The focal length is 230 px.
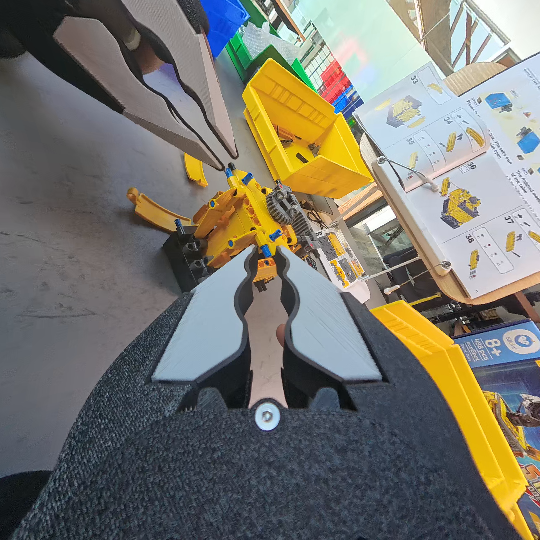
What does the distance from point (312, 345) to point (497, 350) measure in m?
0.568

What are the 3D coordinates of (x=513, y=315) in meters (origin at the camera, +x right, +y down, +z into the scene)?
(2.275, 0.430, 2.120)

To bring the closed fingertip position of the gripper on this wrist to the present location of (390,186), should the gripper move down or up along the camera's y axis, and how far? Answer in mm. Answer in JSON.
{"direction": "up", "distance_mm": 120}

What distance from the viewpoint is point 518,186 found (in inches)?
13.01

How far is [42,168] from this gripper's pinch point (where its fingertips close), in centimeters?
18.0

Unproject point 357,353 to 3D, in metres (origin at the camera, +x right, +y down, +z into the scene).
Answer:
(0.027, 0.026, 0.070)

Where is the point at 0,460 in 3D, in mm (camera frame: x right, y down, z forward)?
(-122, 86, 102)

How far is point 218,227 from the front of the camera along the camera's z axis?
0.605ft

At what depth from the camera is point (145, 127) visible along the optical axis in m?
0.143

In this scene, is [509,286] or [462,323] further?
[462,323]

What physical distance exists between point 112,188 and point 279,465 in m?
0.237

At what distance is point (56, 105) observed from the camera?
0.198 meters

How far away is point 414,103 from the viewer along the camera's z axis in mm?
366

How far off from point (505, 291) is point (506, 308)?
1.560 metres

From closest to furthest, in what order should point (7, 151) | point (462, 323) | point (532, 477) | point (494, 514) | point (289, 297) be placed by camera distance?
point (494, 514)
point (289, 297)
point (7, 151)
point (532, 477)
point (462, 323)

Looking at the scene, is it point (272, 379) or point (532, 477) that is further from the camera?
point (532, 477)

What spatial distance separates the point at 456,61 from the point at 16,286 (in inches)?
202.70

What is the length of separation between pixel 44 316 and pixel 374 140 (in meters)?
0.461

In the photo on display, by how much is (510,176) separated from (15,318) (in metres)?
0.560

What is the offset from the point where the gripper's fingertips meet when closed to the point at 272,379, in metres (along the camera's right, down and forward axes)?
(0.002, 0.125, 0.076)

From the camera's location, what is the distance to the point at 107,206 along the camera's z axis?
190mm

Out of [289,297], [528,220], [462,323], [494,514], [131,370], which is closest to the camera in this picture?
[494,514]

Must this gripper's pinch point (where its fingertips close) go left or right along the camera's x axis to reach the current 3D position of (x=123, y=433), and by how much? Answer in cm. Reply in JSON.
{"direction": "left", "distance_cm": 3.3}

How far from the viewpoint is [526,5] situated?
8.227ft

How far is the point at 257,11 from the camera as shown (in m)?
0.601

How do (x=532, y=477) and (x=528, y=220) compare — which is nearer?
(x=528, y=220)

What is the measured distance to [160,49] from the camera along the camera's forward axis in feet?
0.435
